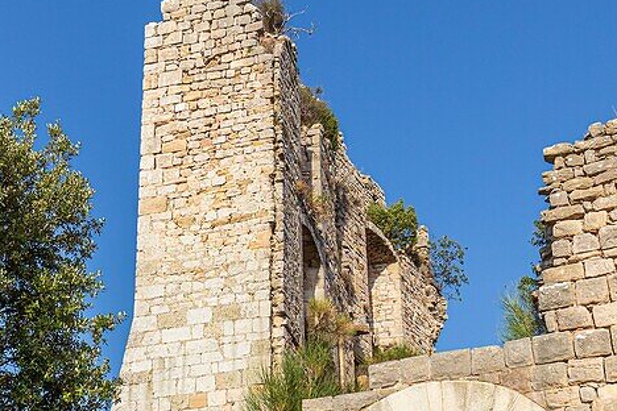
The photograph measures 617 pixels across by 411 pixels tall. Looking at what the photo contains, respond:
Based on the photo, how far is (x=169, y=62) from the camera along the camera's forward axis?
1659cm

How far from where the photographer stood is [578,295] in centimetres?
925

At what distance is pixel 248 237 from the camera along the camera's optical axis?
14709 mm

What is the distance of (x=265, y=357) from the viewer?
45.2ft

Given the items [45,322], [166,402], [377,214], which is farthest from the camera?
[377,214]

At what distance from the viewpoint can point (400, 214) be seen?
76.6 ft

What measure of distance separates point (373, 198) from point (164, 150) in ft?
25.3

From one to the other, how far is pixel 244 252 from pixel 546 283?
6.08m

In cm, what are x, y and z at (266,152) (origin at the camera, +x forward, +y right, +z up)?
(1530, -67, 83)

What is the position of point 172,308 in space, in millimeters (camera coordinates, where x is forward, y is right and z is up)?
(14430, -2085, -1579)

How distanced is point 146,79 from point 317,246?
4.10m

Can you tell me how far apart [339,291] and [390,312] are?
160 inches

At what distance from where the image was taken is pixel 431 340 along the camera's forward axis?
75.4ft

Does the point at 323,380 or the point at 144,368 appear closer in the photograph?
the point at 323,380

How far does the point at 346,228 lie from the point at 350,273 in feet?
3.38

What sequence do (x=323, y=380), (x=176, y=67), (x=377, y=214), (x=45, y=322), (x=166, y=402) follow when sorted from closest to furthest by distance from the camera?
(x=45, y=322), (x=323, y=380), (x=166, y=402), (x=176, y=67), (x=377, y=214)

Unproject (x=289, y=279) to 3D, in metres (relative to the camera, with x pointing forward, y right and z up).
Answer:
(14.77, -0.30, -1.16)

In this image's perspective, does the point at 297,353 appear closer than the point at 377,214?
Yes

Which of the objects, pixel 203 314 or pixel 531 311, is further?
pixel 203 314

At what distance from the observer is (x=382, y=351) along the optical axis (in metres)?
18.8

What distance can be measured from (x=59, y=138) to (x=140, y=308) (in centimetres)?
496

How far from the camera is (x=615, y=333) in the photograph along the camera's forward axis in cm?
892

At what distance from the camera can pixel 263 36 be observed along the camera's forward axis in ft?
54.5
